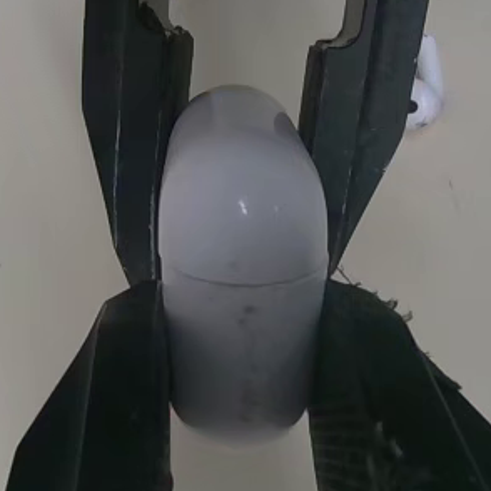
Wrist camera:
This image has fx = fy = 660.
Determine whether the earbud case at [242, 201] is narrower than 0.92 centimetres. no
Actual length of the earbud case at [242, 201], please. (Unit: cm) A rough figure will do. 5 centimetres.
Depth reading at the earbud case at [242, 201], in cm? A rough figure will do. Its depth is about 8 centimetres.
